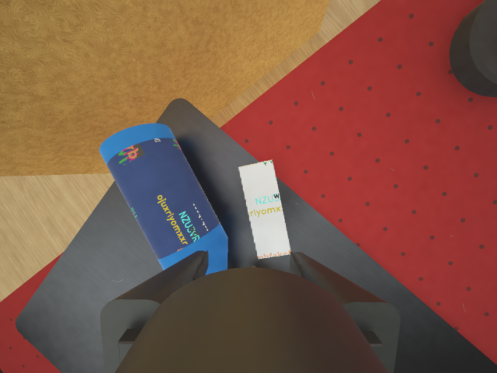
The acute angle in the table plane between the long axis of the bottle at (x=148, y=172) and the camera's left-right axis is 62°.
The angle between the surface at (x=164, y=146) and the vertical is 28°.
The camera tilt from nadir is 9°.
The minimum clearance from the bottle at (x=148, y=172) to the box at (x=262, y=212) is 0.027 m.
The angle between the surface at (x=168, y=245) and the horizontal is 1°.
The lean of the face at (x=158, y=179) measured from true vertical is 60°.
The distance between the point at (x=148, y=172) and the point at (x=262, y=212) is 0.115 m.
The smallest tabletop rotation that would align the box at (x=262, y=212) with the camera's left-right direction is 78°.
